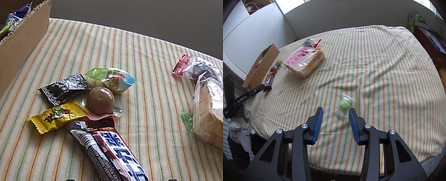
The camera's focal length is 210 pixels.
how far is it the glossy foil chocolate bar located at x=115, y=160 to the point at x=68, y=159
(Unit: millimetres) around 39 mm
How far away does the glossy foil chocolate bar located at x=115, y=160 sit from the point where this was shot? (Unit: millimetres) around 133 mm
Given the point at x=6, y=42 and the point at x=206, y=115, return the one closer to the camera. the point at x=6, y=42
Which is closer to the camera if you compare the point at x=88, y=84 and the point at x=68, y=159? the point at x=68, y=159
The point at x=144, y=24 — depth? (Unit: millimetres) around 752 mm
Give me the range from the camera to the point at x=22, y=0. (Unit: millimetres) around 257 mm
